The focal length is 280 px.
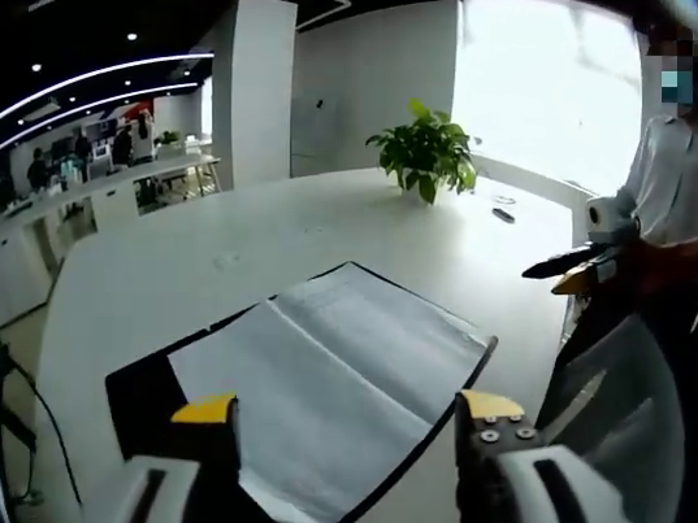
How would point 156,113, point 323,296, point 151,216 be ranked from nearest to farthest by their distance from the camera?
point 323,296 < point 151,216 < point 156,113

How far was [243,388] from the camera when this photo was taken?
27.4cm

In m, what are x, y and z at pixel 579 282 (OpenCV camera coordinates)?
(0.256, 0.020, 0.225)

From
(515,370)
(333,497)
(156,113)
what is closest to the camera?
(333,497)

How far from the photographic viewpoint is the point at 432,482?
0.615 ft

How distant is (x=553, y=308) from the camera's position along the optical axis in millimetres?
434

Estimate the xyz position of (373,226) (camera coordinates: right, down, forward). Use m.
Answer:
(0.066, -0.094, 0.727)

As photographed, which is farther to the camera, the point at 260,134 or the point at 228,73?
the point at 260,134

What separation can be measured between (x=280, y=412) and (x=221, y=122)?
9.949 feet

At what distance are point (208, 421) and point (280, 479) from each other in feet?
0.60

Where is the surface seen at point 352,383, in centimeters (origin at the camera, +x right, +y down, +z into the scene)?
(0.5, 13.8, 28.8)

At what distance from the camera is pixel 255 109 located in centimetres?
243.7

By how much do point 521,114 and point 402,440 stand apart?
2580 mm

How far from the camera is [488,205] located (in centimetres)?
105.0

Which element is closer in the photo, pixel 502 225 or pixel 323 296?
pixel 323 296

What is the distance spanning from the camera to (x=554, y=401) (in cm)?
25.0

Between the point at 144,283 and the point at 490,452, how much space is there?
0.59 meters

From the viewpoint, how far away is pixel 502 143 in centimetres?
200.9

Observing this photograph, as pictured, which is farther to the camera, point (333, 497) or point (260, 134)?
point (260, 134)

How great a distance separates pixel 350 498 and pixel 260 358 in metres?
0.20

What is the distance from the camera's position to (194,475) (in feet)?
0.15

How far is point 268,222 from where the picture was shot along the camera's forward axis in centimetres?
72.5

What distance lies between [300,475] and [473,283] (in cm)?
45.3
